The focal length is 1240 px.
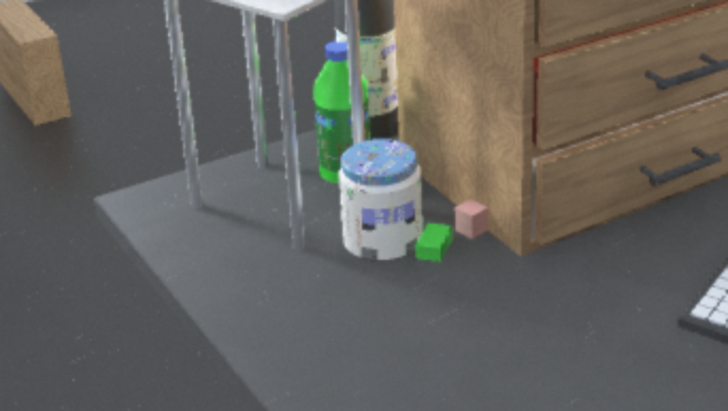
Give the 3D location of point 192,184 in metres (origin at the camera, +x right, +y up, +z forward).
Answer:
(-0.200, 0.026, 1.492)

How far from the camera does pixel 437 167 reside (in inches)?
59.09

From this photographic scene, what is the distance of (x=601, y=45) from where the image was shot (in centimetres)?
128.8

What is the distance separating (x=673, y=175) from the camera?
1.384 metres

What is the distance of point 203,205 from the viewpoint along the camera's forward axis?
4.969 ft

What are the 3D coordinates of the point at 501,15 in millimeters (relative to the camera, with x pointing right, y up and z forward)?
(142, 196, 1271)

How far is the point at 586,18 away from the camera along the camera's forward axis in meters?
1.260

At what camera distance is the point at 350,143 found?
1515mm

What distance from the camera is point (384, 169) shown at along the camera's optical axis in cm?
134.3

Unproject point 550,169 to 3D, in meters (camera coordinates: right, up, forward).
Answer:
(0.201, 0.039, 1.331)

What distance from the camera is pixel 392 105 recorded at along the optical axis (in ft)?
5.297

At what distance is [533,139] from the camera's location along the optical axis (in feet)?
4.359
